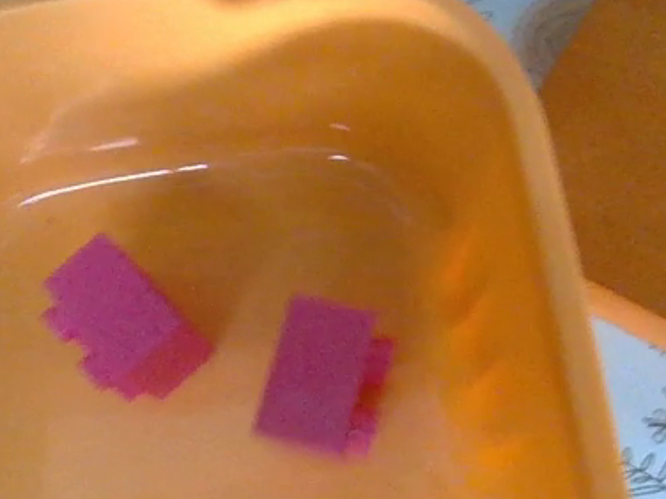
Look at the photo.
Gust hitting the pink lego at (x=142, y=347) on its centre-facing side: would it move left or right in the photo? Left
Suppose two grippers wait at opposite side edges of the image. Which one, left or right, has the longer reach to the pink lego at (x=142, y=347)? Right
